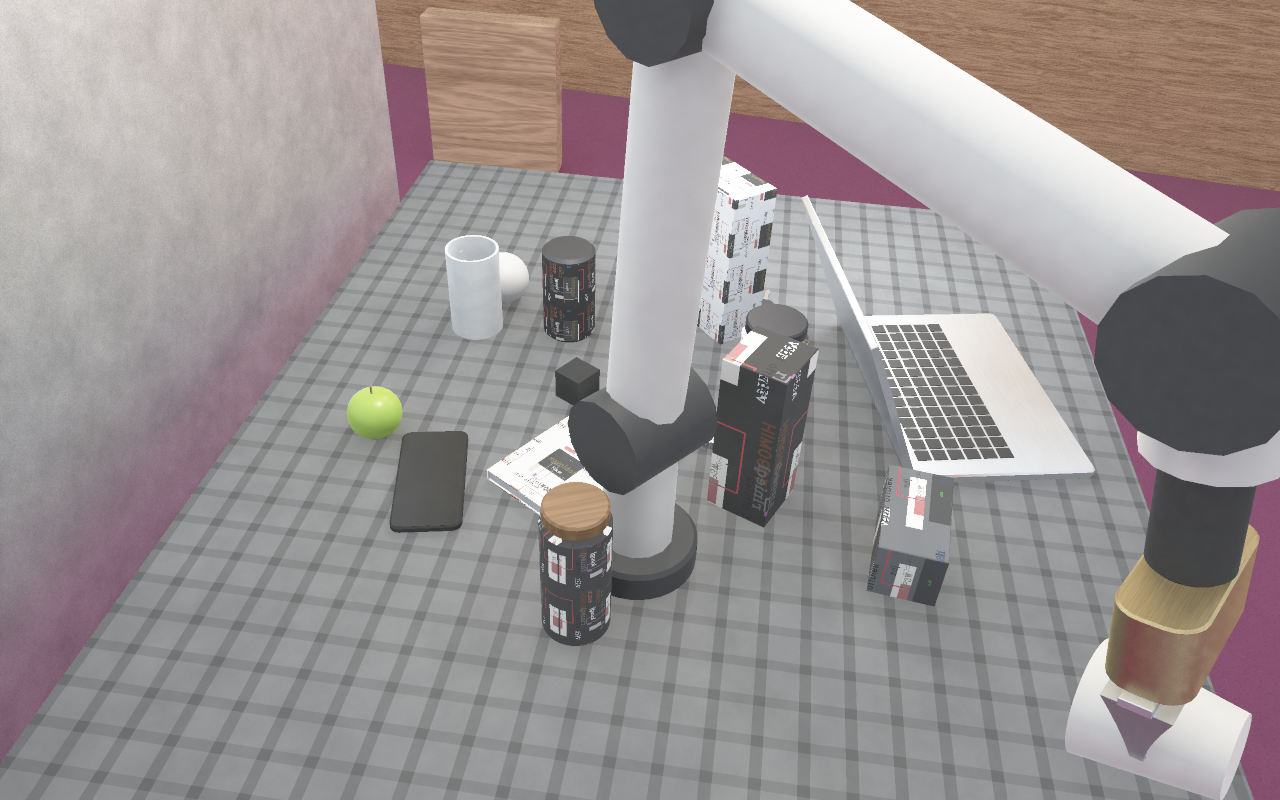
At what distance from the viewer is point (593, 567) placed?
0.842 m

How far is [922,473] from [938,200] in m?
0.527

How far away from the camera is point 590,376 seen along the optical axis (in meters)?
1.164

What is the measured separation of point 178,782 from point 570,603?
33.9 centimetres

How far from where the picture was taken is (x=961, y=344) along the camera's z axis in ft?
4.221

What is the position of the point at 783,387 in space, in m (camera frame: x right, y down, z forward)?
(0.132, -0.012, 0.920)

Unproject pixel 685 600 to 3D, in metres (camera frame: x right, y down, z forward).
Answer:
(0.043, 0.192, 0.955)

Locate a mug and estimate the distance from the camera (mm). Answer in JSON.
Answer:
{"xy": [474, 286], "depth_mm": 1225}

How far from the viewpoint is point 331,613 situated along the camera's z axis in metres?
0.927

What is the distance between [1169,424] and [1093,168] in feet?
0.429

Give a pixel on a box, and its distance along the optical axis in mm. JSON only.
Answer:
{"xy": [912, 536], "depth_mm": 945}

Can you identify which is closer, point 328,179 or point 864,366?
point 864,366

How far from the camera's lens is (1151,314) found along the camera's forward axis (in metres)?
0.462

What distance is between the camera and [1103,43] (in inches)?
120.91

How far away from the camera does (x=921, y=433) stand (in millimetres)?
1144

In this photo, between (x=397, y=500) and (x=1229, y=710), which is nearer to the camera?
(x=1229, y=710)

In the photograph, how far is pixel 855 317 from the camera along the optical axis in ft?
3.340

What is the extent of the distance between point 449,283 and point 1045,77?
8.581 ft

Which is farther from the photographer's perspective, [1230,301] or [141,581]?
[141,581]
